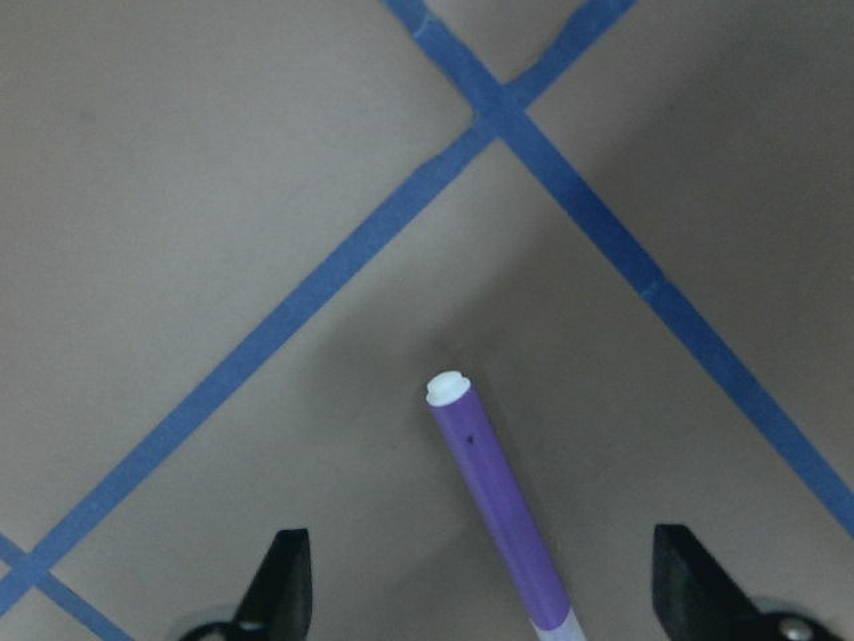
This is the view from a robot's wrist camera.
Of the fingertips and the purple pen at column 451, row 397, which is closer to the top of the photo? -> The purple pen at column 451, row 397.
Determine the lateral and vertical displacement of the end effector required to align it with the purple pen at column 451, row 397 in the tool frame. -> Left: 0.6cm and up: 3.1cm.
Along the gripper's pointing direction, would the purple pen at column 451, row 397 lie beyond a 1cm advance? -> Yep.
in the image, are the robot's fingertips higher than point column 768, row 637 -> Yep.
